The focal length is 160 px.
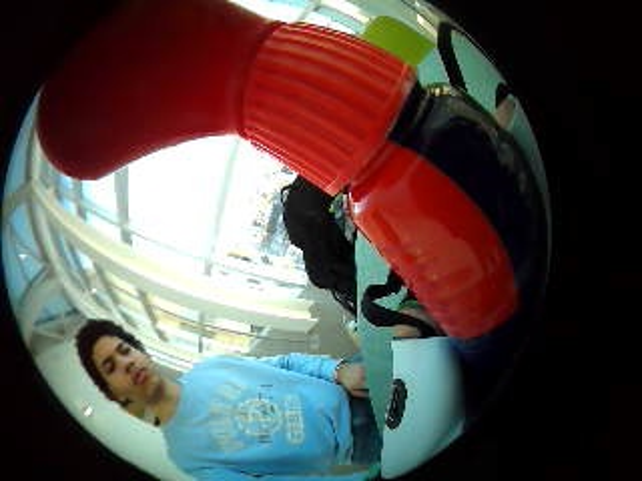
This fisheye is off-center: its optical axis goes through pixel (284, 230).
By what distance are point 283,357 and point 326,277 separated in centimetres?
36.5

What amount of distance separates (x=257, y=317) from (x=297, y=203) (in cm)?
113.3

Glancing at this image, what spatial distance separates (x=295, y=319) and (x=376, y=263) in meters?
1.30

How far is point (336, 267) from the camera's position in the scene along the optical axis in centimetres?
58.3

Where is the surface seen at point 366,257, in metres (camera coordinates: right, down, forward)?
(0.168, 0.058, 0.298)

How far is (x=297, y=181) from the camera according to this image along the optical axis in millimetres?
606

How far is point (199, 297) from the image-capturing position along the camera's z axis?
1.11 meters

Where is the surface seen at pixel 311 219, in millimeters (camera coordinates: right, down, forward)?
(100, -39, 571)

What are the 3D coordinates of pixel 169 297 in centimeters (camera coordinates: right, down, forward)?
(-99.3, 58.6, 107.1)

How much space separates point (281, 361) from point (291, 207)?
1.918 ft

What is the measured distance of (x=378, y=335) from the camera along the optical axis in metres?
0.20

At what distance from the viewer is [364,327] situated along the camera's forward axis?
9.42 inches

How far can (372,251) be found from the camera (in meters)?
0.28

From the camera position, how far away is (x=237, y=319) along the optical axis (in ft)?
4.04

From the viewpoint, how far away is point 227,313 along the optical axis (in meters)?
1.20

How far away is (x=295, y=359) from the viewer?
1.414ft
